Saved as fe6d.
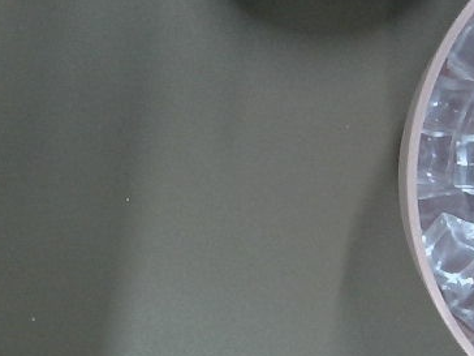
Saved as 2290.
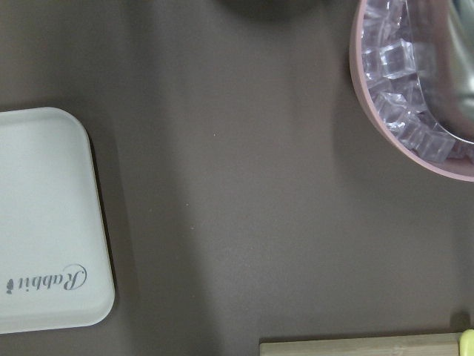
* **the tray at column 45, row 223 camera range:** 35.2cm
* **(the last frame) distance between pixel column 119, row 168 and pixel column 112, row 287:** 12.8cm
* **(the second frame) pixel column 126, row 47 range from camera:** 32.6cm
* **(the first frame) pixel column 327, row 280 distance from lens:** 31.4cm
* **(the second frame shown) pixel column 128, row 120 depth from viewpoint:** 33.7cm
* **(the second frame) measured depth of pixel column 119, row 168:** 34.5cm
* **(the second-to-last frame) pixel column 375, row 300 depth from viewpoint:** 31.4cm
